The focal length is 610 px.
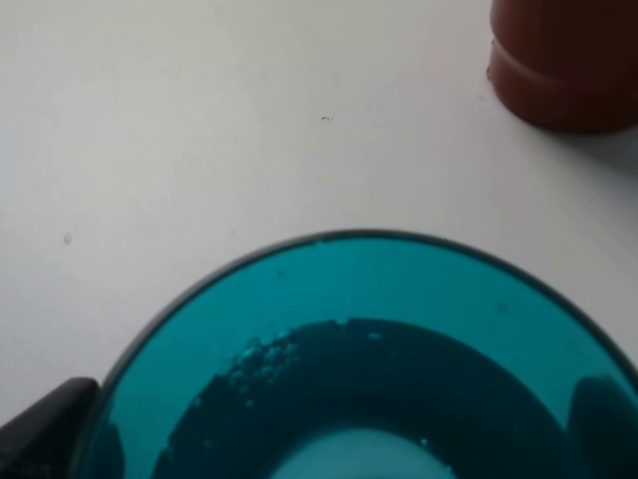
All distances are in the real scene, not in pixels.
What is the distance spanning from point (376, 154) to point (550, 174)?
0.063 meters

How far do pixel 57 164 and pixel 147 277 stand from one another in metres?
0.069

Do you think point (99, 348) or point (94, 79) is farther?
point (94, 79)

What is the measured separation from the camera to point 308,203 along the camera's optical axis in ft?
0.711

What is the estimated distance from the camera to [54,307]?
0.197m

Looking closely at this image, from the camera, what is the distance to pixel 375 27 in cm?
27.2

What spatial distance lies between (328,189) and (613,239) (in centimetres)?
9.7

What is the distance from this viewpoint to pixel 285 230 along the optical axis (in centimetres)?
21.0

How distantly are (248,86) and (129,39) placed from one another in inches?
2.65

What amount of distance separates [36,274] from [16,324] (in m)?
0.019

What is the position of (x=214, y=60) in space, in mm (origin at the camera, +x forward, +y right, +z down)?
(266, -46, -79)

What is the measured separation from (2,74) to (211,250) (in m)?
0.143

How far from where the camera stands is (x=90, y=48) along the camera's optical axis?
0.276 meters

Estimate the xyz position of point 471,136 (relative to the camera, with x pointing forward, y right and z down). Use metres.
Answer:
(0.232, 0.057, -0.040)

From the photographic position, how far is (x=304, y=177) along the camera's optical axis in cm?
22.4

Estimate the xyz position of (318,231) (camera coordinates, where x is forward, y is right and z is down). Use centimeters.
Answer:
(20.9, -0.1, -0.3)

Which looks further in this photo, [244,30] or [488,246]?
[244,30]

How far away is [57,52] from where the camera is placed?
0.276 meters

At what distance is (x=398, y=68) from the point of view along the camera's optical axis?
257 millimetres

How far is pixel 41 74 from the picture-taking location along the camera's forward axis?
26.8 cm

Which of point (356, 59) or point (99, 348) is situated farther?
point (356, 59)
